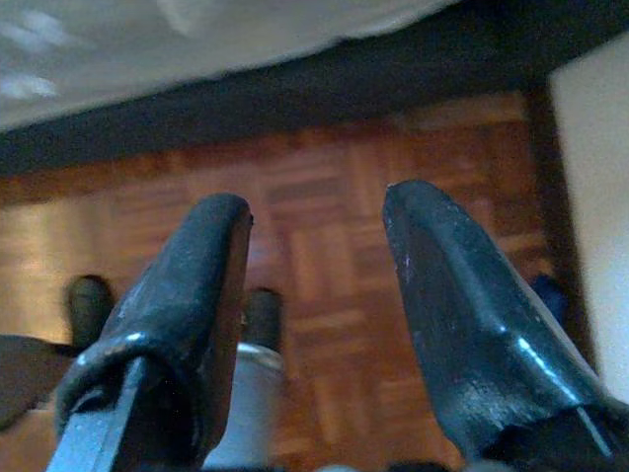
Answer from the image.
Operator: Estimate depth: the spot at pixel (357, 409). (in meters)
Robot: 0.691 meters
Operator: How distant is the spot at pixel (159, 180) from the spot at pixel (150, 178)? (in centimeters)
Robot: 1.5 centimeters
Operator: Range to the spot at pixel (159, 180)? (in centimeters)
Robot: 65.7 centimeters
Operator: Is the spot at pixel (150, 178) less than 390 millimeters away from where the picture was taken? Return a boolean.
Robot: false
